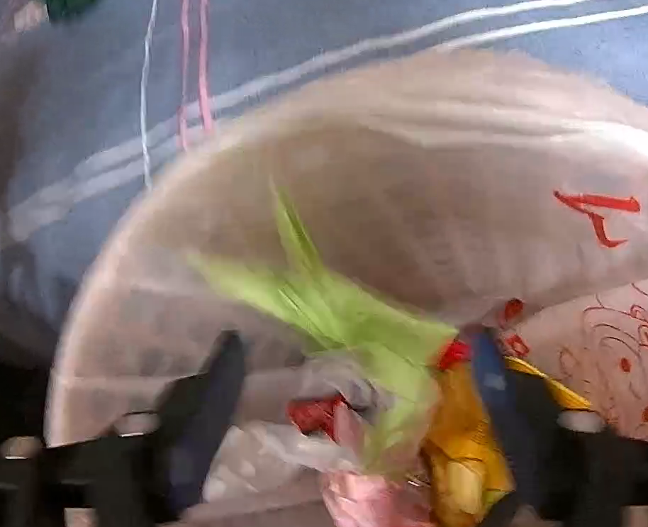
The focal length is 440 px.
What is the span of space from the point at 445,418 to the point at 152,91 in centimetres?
24.8

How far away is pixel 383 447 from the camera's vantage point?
0.198m

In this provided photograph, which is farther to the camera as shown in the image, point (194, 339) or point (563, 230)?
point (194, 339)

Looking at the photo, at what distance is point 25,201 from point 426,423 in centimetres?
28.9

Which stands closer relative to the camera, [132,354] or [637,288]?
[637,288]

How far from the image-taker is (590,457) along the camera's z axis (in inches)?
2.43

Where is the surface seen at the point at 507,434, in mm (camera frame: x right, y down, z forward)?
(38, 38, 83)

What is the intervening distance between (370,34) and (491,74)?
0.106 metres

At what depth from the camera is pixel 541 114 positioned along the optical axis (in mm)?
95

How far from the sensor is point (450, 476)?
21.1cm

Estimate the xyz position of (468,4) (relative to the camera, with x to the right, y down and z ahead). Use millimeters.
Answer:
(68, -124, 176)

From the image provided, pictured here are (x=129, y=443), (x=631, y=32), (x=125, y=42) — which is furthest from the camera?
(x=125, y=42)

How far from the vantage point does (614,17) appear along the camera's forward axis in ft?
0.500

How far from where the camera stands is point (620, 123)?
0.272 feet

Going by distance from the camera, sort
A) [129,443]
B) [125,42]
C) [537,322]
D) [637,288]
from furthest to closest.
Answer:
1. [125,42]
2. [537,322]
3. [637,288]
4. [129,443]

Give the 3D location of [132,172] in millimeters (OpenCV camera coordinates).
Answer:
(-105, -47, 219)

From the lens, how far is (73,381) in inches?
6.38

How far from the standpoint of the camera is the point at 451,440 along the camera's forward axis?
8.57 inches

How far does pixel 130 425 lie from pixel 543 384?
8.7 cm

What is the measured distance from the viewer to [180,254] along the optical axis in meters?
0.172

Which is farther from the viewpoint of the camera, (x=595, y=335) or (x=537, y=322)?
(x=537, y=322)

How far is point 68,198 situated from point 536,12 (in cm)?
27.8
